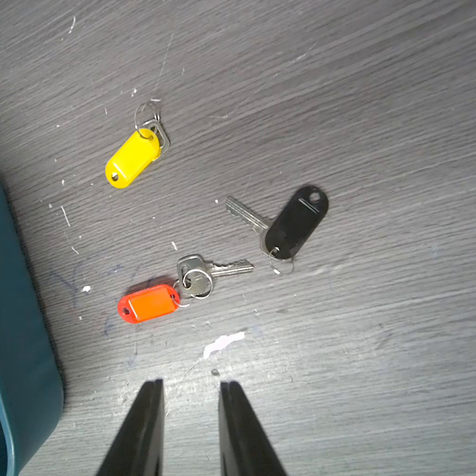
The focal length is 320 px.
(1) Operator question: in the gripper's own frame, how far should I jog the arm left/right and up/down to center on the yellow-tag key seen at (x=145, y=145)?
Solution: 4.1 centimeters left, 3.0 centimeters up
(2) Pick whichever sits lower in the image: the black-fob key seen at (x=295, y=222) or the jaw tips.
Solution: The jaw tips
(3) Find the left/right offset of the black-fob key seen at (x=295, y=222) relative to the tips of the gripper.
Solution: 5.9 centimeters right
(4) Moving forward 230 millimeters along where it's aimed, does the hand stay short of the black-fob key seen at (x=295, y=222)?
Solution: No
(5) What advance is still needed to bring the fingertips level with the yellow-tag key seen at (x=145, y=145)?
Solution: 15.8 centimeters
